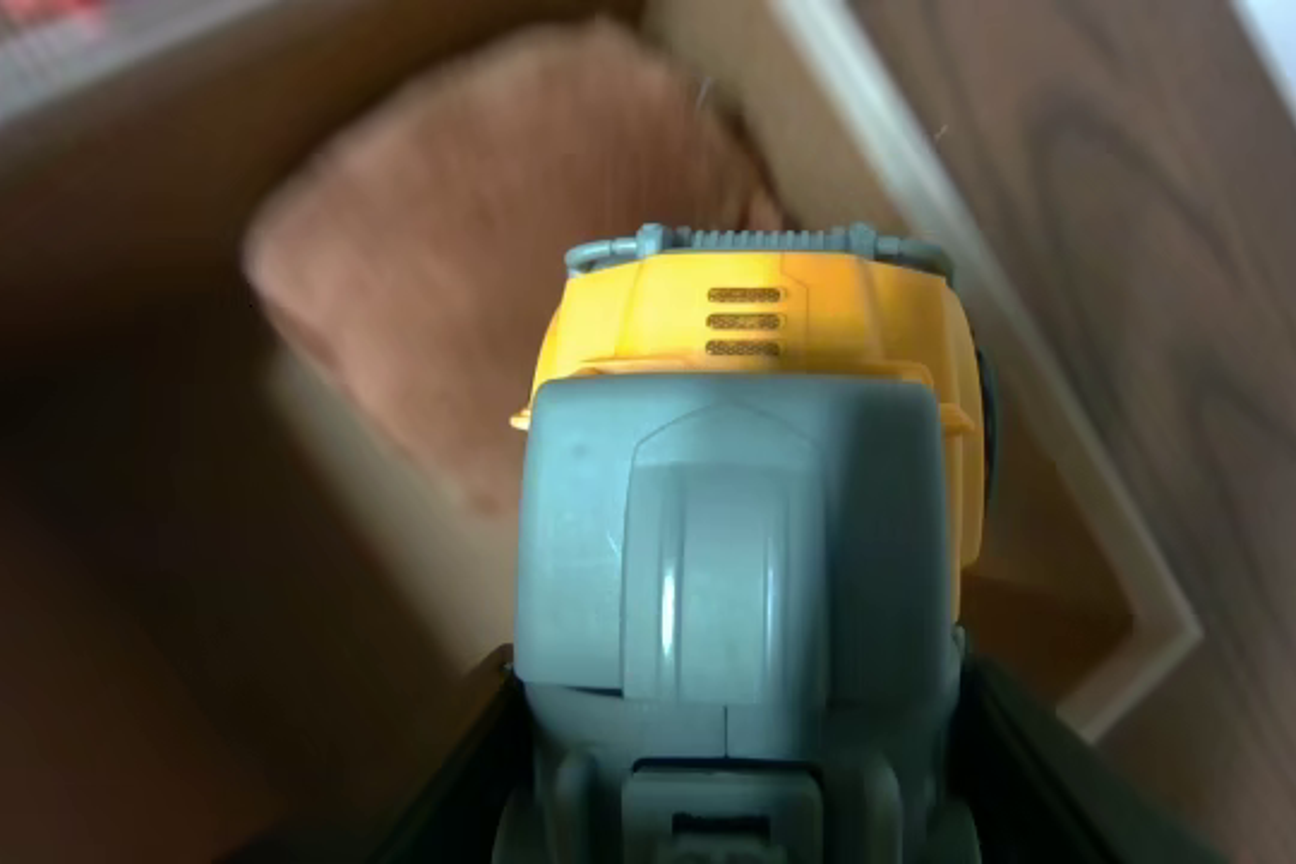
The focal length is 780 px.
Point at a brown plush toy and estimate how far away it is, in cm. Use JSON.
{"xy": [553, 145], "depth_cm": 14.2}
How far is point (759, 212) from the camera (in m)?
0.176
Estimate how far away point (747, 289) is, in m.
0.086
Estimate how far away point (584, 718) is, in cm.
7.5
